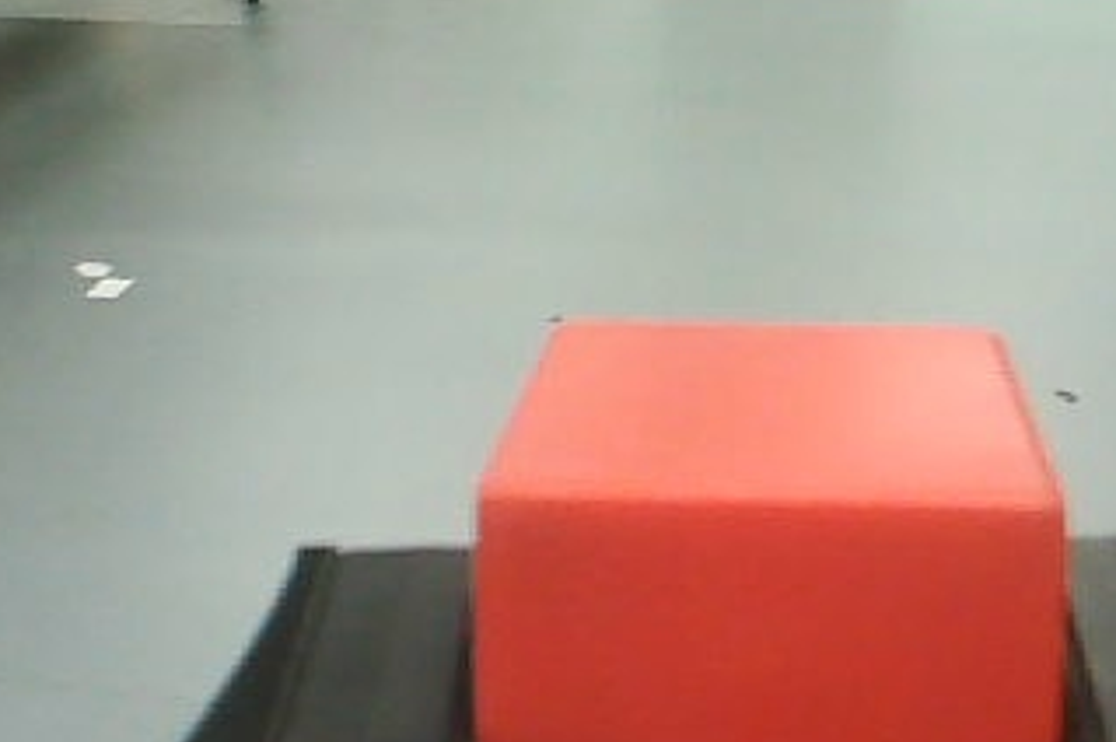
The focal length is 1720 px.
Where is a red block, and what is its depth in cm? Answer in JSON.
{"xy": [774, 547], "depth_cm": 9.3}
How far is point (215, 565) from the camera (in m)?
1.871
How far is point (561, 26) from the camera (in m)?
3.788
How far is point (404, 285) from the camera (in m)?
2.532
